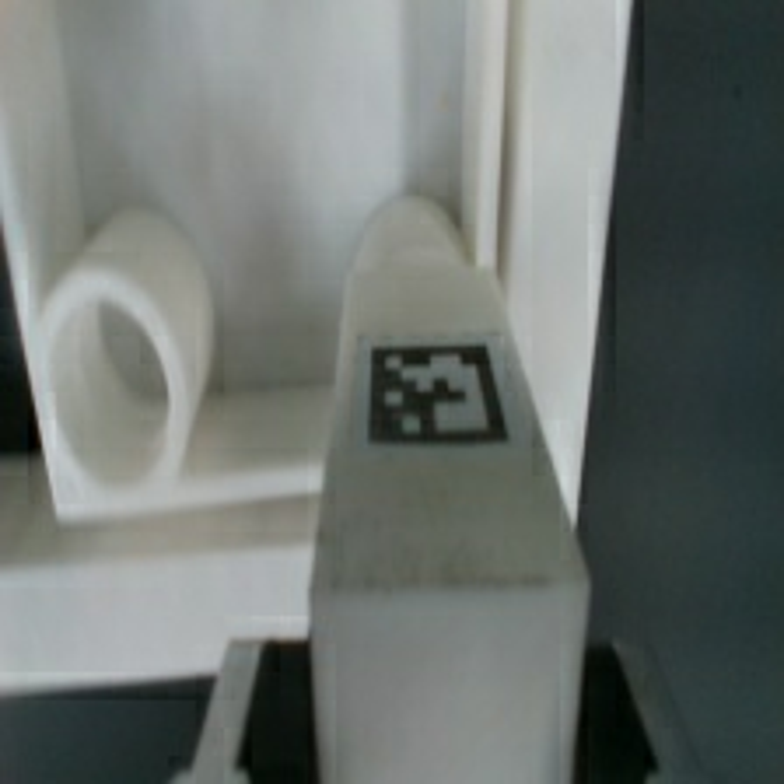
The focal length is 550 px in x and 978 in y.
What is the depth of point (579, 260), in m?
0.122
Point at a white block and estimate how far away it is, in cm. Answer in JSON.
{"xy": [449, 589], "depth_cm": 6.5}
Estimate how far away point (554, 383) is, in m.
0.129
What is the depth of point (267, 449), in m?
0.139
